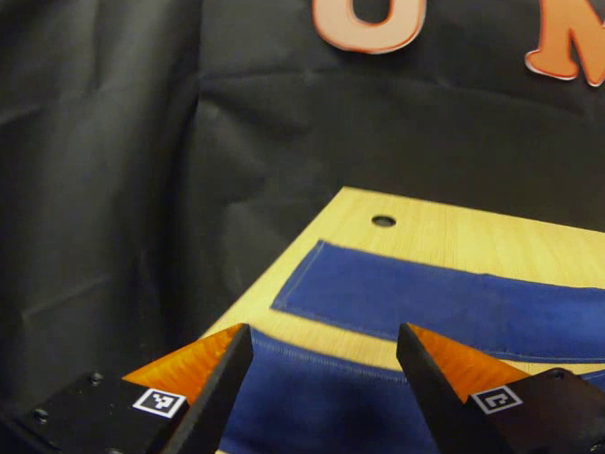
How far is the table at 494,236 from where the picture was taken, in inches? The depth is 22.6 inches.
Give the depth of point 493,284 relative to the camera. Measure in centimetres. Somewhere near 42.4 centimetres.
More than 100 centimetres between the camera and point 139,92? No
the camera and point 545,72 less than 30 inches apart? Yes
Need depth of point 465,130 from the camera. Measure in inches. I'd estimate 21.6 inches.
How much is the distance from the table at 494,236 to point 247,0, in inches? Best guess: 36.0 inches.
